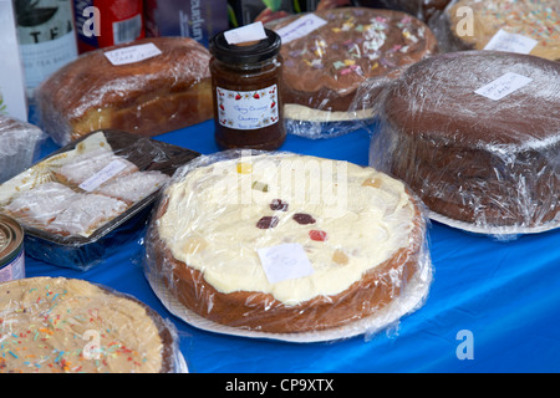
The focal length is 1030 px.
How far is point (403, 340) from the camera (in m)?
0.872
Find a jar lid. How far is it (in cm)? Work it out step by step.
Location: (245, 49)
Opposite edges: (210, 51), (279, 46)
Size in pixels = √((279 − 210)² + (51 − 46)²) = 69 px
True size ≈ 6.7 cm
Depth = focal length × true size / size in pixels = 1030 × 6.7 / 69 = 100.0 cm
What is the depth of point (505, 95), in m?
0.988
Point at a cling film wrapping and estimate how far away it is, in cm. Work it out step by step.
Location: (286, 248)
Opposite edges: (147, 238), (428, 258)
Size in pixels = √((428 − 147)² + (258 − 238)²) = 282 px
True size ≈ 24.1 cm
Depth = focal length × true size / size in pixels = 1030 × 24.1 / 282 = 88.0 cm
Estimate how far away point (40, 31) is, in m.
1.180
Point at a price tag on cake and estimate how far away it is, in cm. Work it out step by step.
Location: (132, 54)
Opposite edges: (107, 57), (159, 50)
Size in pixels = √((159 − 107)² + (57 − 50)²) = 52 px
True size ≈ 5.9 cm
Depth = focal length × true size / size in pixels = 1030 × 5.9 / 52 = 116.9 cm
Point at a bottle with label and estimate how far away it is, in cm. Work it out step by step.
Location: (248, 92)
Opposite edges: (244, 42), (253, 148)
Size in pixels = √((253 − 244)² + (148 − 42)²) = 106 px
True size ≈ 10.6 cm
Depth = focal length × true size / size in pixels = 1030 × 10.6 / 106 = 103.0 cm
